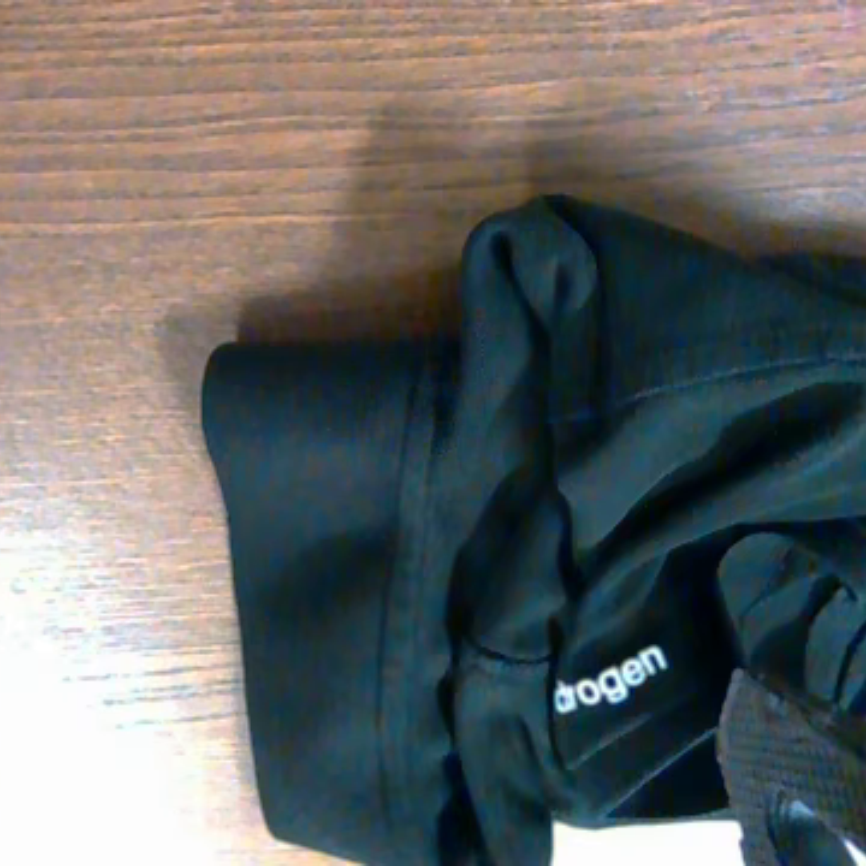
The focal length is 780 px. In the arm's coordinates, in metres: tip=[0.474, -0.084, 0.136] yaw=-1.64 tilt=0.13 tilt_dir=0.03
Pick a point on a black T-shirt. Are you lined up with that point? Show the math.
Black T-shirt: at (783, 434)
Spot straight below the gripper: (350, 421)
Gap right in the image: about 0.107 m
Gap up in the image: about 0.001 m
Image right, in the arm's axes = (cos(yaw), sin(yaw)) = (cos(-1.64), sin(-1.64)) = (-0.069, -0.998)
Image up, in the arm's axes = (-sin(yaw), cos(yaw)) = (0.998, -0.069)
Move = gap right * image right + gap up * image up = 0.107 * (-0.069, -0.998) + 0.001 * (0.998, -0.069) = (-0.006, -0.107) m
Goal = tip + move = (0.474, -0.084) + (-0.006, -0.107) = (0.468, -0.191) m
Length of the move = sqrt((-0.006)^2 + (-0.107)^2) = 0.107 m
Lined up (within 0.02 m)? 0.107 >= 0.02, so no
